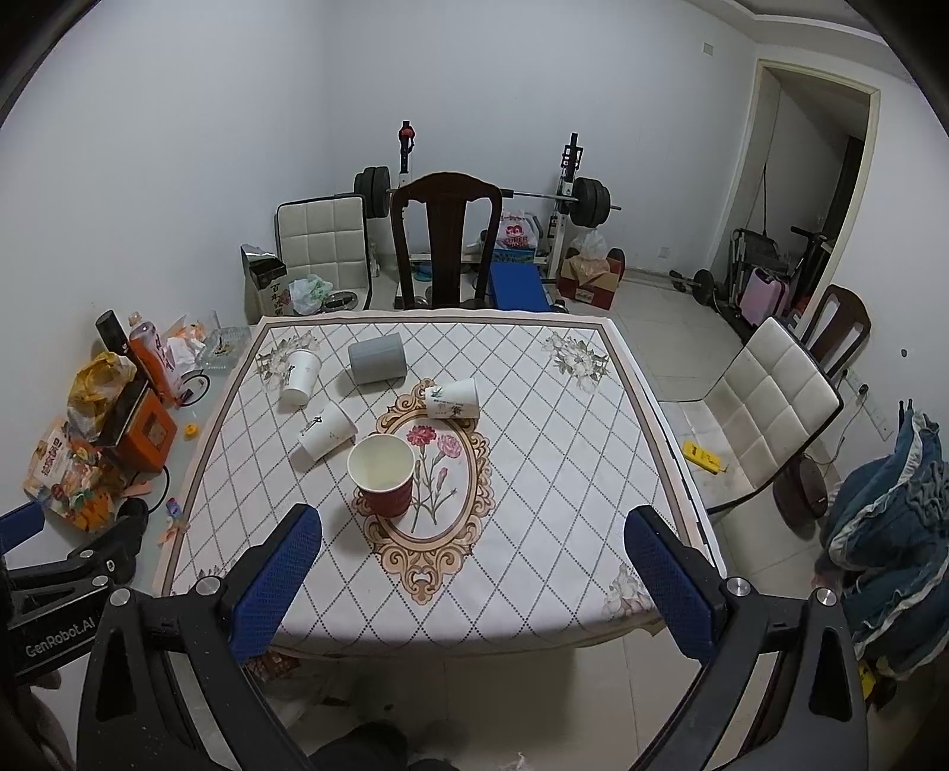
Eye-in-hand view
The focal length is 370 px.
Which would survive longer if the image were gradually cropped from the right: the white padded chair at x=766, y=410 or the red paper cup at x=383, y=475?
the red paper cup
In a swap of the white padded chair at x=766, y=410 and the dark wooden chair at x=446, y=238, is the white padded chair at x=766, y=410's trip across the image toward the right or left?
left
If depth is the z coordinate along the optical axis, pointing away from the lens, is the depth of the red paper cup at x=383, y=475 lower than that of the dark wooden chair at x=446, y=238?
yes
